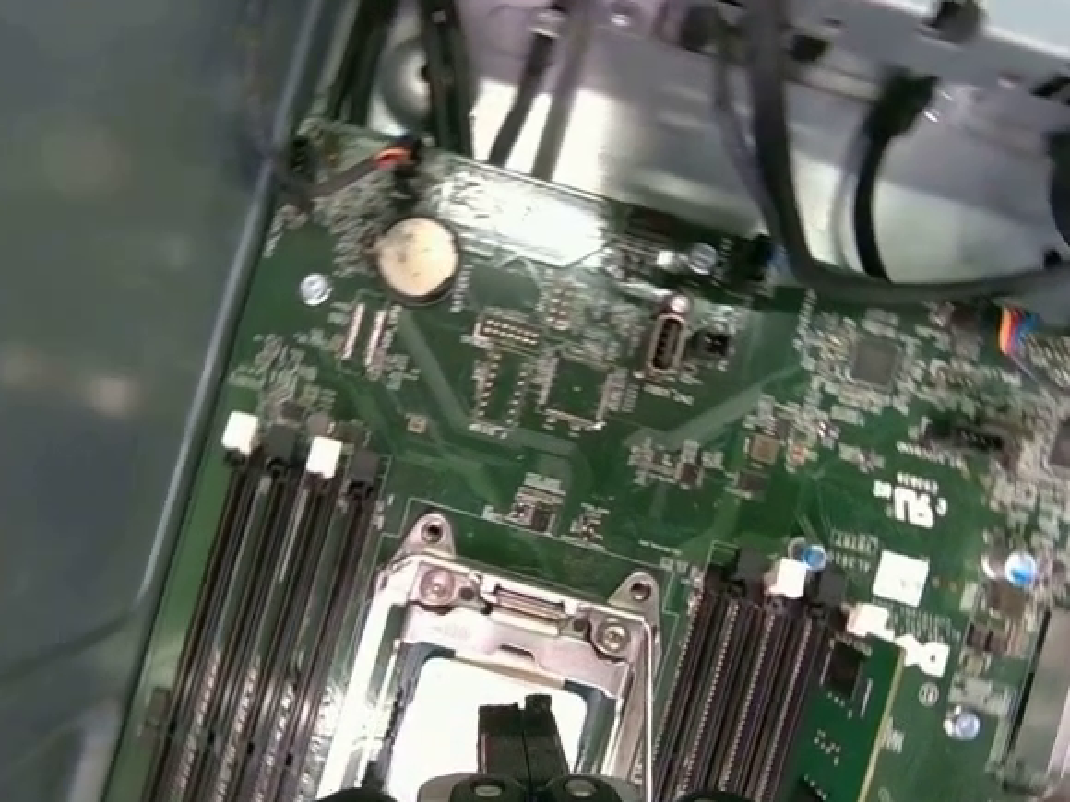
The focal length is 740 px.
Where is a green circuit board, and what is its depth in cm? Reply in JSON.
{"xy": [513, 408], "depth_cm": 19.0}
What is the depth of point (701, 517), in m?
0.191
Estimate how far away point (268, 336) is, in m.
0.189
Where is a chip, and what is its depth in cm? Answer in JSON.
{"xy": [875, 354], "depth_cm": 19.2}
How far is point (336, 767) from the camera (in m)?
0.187
